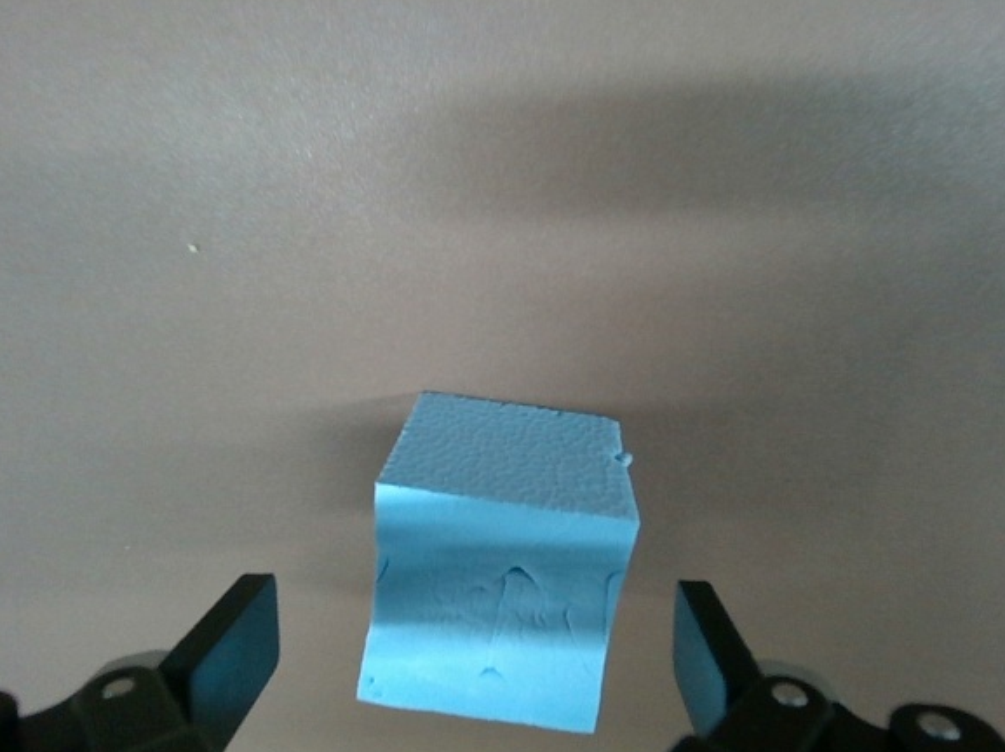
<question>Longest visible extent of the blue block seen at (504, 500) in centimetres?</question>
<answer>7.7</answer>
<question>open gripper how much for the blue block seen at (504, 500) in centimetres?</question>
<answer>5.2</answer>
